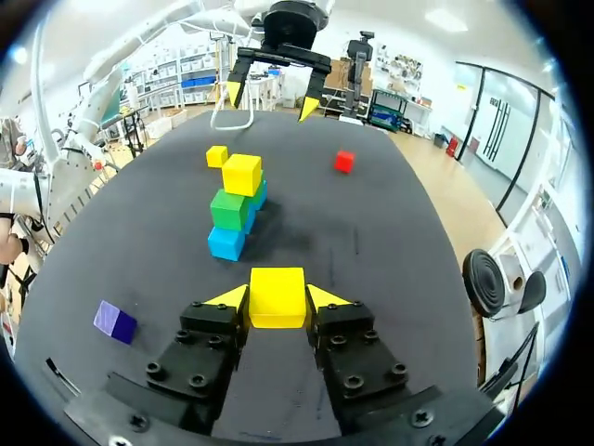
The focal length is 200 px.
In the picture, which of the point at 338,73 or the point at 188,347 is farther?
the point at 338,73

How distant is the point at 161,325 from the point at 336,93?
12.859ft

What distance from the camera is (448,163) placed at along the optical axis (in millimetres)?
2536

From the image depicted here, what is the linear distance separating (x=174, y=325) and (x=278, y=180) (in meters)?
0.25

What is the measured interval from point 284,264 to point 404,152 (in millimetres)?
3081

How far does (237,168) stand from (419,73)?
4925mm

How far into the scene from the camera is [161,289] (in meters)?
0.17

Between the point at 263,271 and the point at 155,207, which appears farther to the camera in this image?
the point at 155,207

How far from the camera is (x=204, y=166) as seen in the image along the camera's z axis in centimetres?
33.7

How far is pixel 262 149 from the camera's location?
1.304 feet

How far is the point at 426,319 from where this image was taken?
15.3 centimetres

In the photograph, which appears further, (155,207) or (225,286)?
(155,207)

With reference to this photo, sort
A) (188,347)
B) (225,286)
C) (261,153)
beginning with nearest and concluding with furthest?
(188,347) → (225,286) → (261,153)

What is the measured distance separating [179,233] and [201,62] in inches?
189.90

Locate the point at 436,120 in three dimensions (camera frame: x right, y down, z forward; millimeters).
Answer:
(3559, -2230, 3120)

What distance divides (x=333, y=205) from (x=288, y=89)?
408.6cm

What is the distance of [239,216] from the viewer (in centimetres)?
18.0

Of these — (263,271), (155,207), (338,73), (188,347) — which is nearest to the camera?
(188,347)

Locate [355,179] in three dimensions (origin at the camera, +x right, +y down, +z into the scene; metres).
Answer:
(0.130, -0.065, 0.335)

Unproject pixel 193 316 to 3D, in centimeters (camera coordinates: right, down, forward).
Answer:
(-3.4, 3.8, 6.1)

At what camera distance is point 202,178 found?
0.31 meters

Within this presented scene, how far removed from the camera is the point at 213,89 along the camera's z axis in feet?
11.82

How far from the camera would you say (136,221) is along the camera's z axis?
229 millimetres
